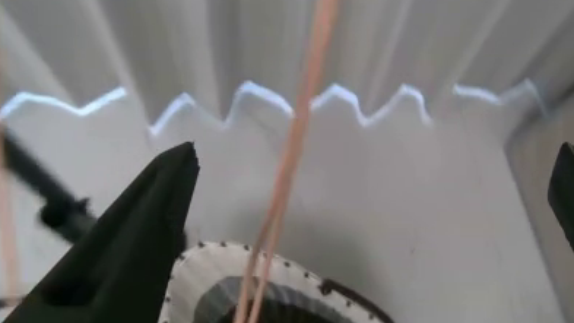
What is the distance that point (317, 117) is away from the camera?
1329 mm

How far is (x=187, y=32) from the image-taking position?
3.345 feet

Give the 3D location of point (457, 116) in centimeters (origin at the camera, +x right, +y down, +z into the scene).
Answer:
(51.3, -13.7, 137.0)

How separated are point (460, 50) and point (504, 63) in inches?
7.18

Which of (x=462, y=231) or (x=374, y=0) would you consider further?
(x=462, y=231)

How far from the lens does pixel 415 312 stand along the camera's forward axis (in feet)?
3.76

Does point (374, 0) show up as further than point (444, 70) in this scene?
No

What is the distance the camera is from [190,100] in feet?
4.30

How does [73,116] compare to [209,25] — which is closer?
[209,25]

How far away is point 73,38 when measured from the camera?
1.07 metres

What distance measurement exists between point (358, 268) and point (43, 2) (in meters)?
0.90

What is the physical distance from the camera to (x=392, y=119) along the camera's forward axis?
1.35 m

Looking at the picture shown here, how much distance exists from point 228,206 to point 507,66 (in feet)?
2.75

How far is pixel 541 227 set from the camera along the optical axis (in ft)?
3.99

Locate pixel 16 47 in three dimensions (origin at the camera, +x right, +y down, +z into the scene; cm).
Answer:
(-57.8, -24.5, 108.2)

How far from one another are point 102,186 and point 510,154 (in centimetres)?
111.9

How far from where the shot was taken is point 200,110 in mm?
1313

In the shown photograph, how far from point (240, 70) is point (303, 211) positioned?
0.38m

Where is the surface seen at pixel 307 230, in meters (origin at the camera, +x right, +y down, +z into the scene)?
(0.055, 0.176, 1.207)

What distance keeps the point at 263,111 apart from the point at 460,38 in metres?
0.55

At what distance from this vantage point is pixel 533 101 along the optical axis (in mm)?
1390
